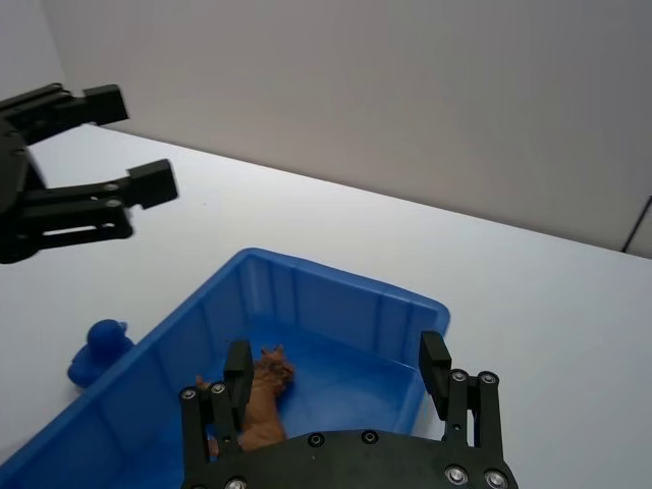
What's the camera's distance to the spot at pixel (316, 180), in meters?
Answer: Estimated at 0.587 meters.
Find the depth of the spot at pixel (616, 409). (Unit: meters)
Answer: Looks like 0.297 meters.
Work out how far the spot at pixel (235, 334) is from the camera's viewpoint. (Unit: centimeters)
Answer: It's about 34.7 centimeters away.
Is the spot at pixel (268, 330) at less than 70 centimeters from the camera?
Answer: yes
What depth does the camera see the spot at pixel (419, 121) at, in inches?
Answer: 19.5 inches or so.
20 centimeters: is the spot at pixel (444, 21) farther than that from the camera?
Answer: yes
